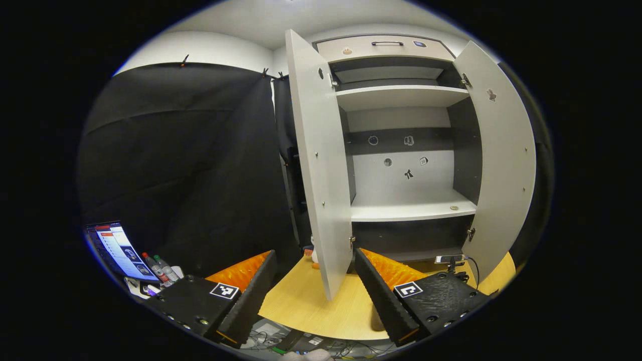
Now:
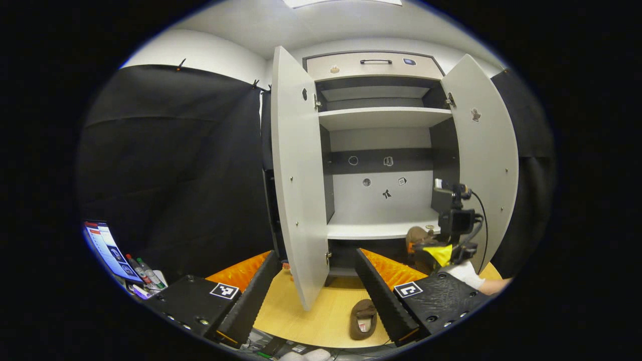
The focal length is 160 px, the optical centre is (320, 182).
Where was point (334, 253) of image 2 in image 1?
[358, 237]
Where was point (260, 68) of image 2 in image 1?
[268, 58]
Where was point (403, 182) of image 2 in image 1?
[424, 162]
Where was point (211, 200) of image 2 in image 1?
[230, 189]
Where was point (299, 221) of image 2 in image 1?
[326, 201]
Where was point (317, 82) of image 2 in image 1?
[330, 63]
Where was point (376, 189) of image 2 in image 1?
[398, 169]
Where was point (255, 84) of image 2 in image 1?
[264, 72]
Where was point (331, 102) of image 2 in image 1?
[346, 83]
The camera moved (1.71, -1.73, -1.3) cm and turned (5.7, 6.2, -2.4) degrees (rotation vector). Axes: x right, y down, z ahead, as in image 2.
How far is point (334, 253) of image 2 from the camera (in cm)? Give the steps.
Match in image 1: (358, 237)
Lens distortion: too large to triangulate
Depth: about 66.0 cm
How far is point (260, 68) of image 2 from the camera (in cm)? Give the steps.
Match in image 1: (268, 58)
Lens distortion: too large to triangulate
Depth: about 142.8 cm
